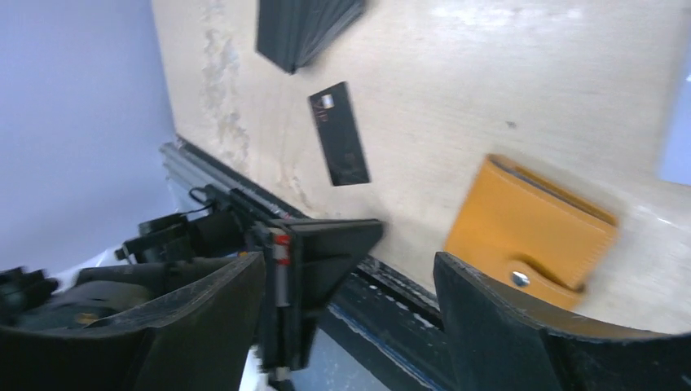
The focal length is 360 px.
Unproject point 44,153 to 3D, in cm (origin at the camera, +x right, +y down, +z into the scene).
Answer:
(-48.0, -7.3, 54.5)

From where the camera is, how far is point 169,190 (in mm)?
706

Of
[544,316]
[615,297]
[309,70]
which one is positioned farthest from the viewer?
[309,70]

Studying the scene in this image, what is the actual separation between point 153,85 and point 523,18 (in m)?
0.633

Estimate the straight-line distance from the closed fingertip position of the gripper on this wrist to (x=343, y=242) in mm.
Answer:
114

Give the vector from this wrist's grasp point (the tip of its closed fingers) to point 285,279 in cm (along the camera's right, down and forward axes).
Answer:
(-4.2, 2.6, 8.3)

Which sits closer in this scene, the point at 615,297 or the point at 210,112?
the point at 615,297

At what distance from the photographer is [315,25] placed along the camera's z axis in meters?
0.262

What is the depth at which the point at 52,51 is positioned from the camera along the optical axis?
0.513 m

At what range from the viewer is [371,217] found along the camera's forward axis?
312 mm

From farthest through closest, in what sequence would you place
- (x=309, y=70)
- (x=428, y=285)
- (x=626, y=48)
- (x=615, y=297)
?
1. (x=309, y=70)
2. (x=428, y=285)
3. (x=615, y=297)
4. (x=626, y=48)

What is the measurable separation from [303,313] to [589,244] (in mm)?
177

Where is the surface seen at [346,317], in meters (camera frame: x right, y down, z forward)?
(-0.006, 0.126, 0.382)

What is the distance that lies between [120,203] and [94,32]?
28.7 centimetres

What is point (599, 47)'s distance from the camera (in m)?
0.161

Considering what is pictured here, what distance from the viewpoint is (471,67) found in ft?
0.678

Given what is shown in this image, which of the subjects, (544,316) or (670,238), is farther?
(670,238)

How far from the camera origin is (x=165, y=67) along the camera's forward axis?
1.824 ft

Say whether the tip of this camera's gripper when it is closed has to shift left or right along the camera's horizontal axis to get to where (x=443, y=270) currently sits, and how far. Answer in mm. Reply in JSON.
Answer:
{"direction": "right", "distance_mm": 36}

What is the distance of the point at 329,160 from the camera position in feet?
1.078

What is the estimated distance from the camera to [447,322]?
12.5 cm

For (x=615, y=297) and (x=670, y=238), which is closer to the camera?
(x=670, y=238)

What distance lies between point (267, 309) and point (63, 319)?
103 mm

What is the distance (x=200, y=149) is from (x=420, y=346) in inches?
17.48

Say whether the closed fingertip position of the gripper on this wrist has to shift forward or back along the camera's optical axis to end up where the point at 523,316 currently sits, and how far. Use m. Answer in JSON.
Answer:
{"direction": "back", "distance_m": 0.069}

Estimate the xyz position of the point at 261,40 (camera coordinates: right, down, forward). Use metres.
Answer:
(-0.079, -0.141, 0.309)

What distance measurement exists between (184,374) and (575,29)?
206 millimetres
